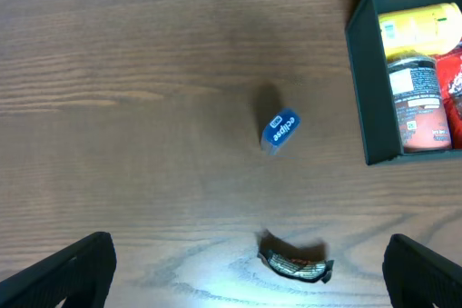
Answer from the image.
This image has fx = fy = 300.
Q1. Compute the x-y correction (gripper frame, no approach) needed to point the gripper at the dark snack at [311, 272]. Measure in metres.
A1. 0.069 metres to the right; 0.183 metres down

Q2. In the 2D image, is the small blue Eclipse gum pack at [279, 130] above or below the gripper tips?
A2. above

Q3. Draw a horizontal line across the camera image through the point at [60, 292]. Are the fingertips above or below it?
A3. above

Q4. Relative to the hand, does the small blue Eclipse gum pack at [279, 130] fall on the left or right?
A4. right

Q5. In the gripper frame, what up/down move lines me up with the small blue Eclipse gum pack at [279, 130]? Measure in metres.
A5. 0.041 metres down

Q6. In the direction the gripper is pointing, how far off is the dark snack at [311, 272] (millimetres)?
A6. 147 millimetres

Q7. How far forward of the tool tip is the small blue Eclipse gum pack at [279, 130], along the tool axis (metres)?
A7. 0.192 metres

